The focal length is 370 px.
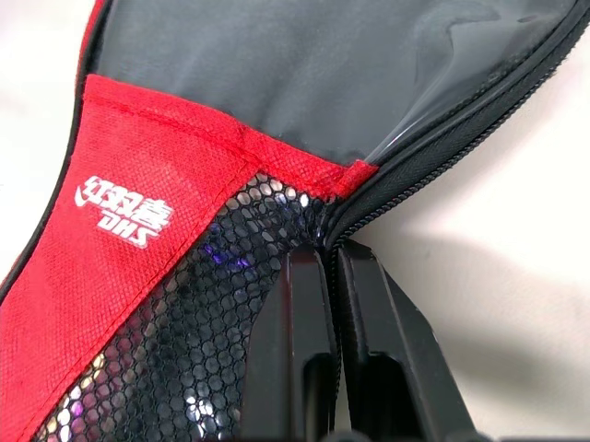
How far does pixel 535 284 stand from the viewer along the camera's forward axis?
91 millimetres

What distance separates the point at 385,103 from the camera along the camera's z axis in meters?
0.10

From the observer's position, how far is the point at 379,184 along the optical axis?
87 millimetres

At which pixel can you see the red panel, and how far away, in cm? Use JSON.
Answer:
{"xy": [309, 168], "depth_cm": 9.6}

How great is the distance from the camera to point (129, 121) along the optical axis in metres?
0.12

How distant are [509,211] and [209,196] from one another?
8.3 cm

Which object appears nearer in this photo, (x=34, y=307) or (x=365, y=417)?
(x=365, y=417)

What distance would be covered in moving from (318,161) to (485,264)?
0.172 feet

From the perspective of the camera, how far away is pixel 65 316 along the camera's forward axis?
0.369 feet

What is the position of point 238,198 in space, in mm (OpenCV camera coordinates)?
(-16, -7, 103)

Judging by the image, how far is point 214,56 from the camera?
0.12 m

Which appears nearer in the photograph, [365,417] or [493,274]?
[365,417]

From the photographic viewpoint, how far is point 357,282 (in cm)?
7.1

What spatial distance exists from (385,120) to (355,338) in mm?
61

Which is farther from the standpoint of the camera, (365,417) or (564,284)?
(564,284)

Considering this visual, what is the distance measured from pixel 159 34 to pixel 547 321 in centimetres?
15.6

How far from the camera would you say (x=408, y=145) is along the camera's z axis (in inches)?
3.32

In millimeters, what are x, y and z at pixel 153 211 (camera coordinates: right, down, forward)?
(-43, -3, 110)
